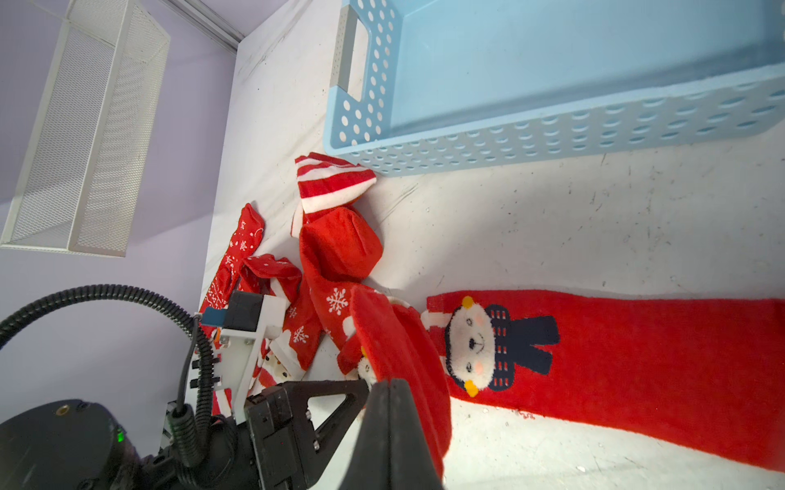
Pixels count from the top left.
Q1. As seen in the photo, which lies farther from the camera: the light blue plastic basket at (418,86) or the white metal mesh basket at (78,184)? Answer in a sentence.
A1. Comparing the light blue plastic basket at (418,86) with the white metal mesh basket at (78,184), the object at greater depth is the white metal mesh basket.

